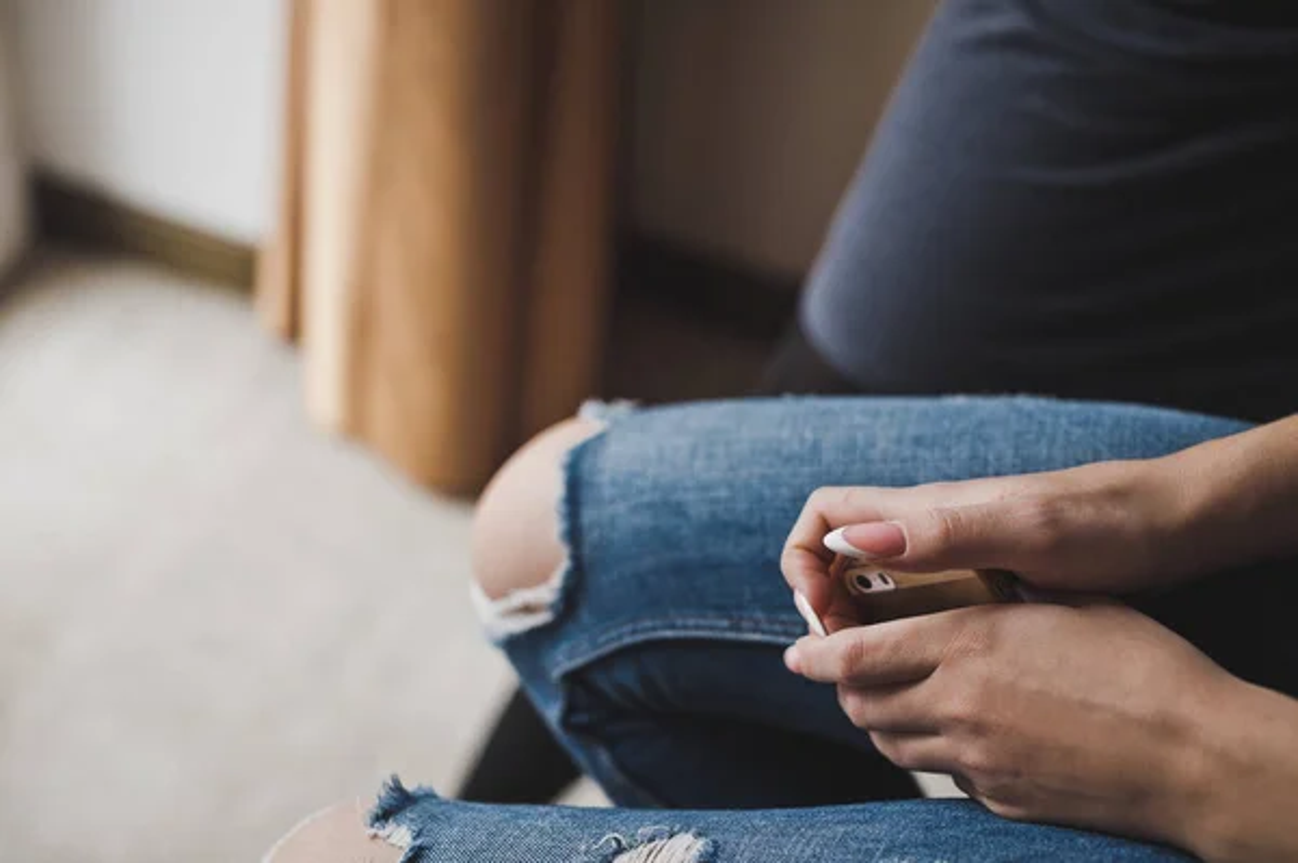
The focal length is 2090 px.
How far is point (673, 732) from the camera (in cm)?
96.6
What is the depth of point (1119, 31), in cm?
103.3
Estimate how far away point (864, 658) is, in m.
0.824
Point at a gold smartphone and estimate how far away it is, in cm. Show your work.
Location: (920, 589)
Edge pixels: (844, 587), (1017, 591)
Span in the image = √((1017 − 844)² + (591 − 587)²) = 173 px
True span ≈ 7.0 cm
Depth = focal length × true span ÷ span in the image = 2090 × 7.0 ÷ 173 = 84.6 cm
